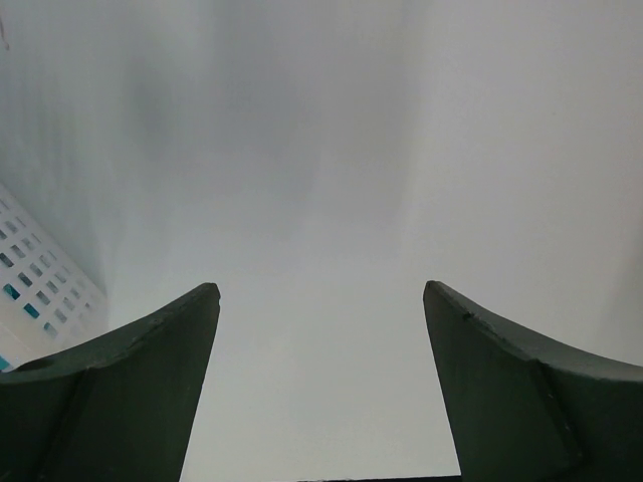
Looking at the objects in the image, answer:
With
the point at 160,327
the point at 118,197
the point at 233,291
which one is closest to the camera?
the point at 160,327

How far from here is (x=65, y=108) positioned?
19.3cm

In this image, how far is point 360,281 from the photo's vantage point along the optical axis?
251mm

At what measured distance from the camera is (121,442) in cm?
7.9

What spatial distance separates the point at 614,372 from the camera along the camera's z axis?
0.212 ft

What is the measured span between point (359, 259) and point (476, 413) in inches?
5.88

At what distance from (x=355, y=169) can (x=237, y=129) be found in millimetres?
68

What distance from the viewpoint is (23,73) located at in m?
0.186

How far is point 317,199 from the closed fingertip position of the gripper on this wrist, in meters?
0.089

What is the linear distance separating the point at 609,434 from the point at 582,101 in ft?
0.740

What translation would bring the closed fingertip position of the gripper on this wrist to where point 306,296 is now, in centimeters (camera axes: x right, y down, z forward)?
(-1.0, 1.6, 10.1)

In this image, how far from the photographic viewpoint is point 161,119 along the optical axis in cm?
20.0

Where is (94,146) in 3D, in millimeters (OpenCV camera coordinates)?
(-119, -51, 201)

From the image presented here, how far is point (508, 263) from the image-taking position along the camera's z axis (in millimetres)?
259

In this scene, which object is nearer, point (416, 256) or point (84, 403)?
point (84, 403)

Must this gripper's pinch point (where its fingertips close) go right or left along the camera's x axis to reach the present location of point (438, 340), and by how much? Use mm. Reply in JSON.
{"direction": "right", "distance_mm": 42}

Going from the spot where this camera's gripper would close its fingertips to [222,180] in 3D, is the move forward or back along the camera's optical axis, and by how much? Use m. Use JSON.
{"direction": "forward", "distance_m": 0.067}

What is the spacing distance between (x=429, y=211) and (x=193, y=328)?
16.3cm

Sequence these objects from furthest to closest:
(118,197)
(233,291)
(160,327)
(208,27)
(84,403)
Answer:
1. (233,291)
2. (118,197)
3. (208,27)
4. (160,327)
5. (84,403)

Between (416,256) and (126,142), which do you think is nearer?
(126,142)

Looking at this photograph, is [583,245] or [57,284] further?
[583,245]

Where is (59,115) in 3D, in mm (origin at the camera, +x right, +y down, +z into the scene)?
(-133, -64, 194)

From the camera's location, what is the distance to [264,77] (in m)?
0.199

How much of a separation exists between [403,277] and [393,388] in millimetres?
92

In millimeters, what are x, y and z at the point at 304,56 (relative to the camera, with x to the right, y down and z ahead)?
(-10, -95, 197)

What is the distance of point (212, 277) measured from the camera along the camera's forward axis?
0.238m

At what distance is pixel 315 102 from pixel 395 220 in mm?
83
